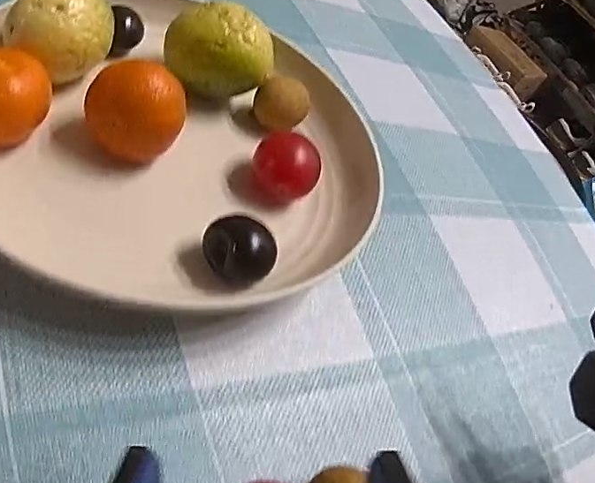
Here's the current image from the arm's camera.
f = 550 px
camera to the point at x=535, y=368 distance pls

Roughly 0.278 metres.

Tell me how far into the scene the point at x=67, y=371 sits, measured from the camera.

Roughly 0.170 metres.

what's the real distance the point at x=67, y=371 to the point at x=270, y=51

Roughly 0.182 metres.

How much distance separates the camera from the point at x=383, y=215?

Roughly 0.295 metres.

If you stretched a string from the point at x=454, y=319 straight to the point at x=383, y=215, how long would it be?

Roughly 0.068 metres.

Has the point at x=454, y=319 got more than 0.5 metres of space between it and the camera? True or false?

False.

Depth reading at the point at x=242, y=83?

Roughly 0.262 metres.

distance from camera to the point at x=270, y=51?

Roughly 0.265 metres.

